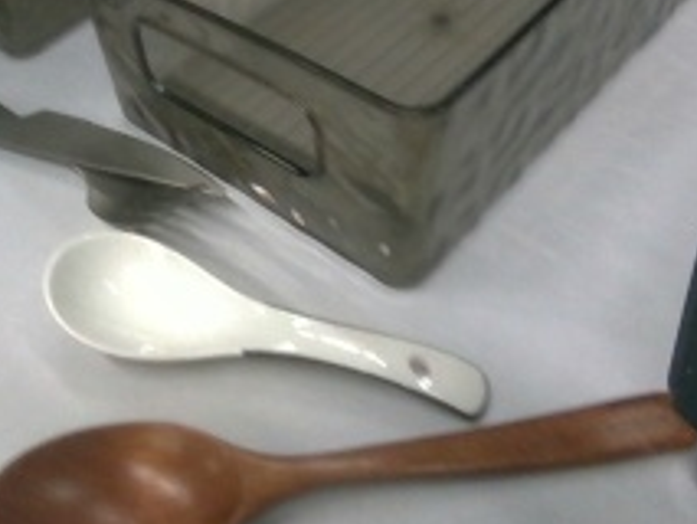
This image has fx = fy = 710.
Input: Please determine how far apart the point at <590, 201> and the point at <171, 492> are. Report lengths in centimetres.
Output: Approximately 16.7 centimeters
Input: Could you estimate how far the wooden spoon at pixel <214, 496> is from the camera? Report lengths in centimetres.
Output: Approximately 18.0 centimeters
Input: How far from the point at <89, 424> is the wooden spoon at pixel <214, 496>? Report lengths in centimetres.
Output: Approximately 5.0 centimeters
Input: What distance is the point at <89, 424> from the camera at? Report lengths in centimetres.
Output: Approximately 20.4 centimeters
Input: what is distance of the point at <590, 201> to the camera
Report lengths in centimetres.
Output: Approximately 25.5 centimeters
